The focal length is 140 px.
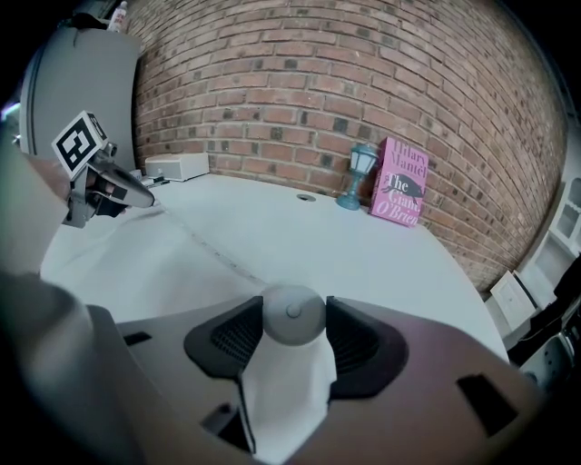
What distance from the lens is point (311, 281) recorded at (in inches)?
6.35

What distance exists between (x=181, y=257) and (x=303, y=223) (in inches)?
8.44

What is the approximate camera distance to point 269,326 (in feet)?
0.29

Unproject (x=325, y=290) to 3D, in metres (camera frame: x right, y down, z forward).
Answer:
(0.037, 0.070, 0.154)

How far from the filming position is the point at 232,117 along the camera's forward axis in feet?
1.20

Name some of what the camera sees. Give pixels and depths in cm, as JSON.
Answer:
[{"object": "tape measure", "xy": [292, 314], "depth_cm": 8.9}]

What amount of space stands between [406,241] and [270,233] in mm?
321

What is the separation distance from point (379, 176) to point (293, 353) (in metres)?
0.43

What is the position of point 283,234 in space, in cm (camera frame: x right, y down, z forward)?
(-1.8, 0.6, 23.2)

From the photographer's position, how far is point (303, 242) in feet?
0.73

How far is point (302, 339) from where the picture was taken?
0.08 metres

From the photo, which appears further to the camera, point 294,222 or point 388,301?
point 294,222

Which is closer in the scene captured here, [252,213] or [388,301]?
[388,301]

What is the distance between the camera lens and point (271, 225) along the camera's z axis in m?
0.25

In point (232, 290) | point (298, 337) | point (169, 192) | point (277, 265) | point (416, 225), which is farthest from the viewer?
point (416, 225)

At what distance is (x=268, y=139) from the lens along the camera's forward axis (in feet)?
1.30

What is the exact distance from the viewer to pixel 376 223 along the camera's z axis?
1.080ft

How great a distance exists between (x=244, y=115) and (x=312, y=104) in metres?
0.22
